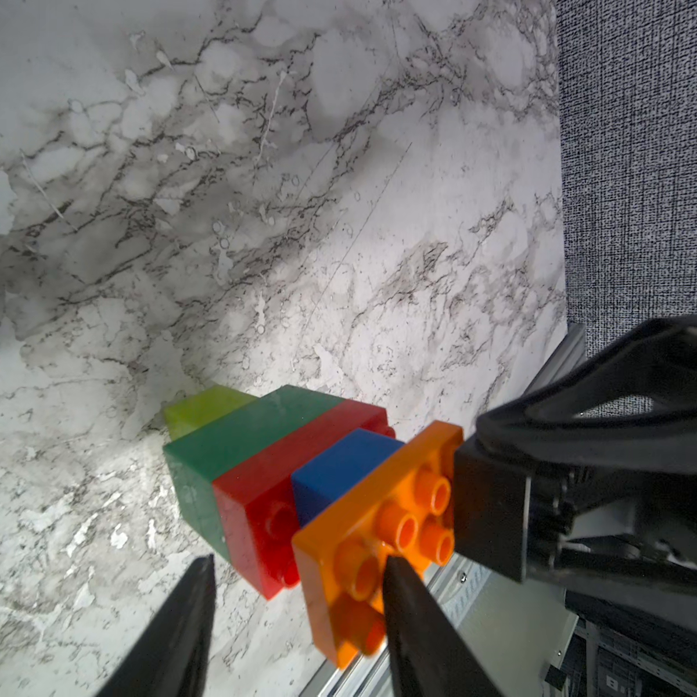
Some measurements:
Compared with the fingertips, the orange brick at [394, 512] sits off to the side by 2.1 centimeters to the right.
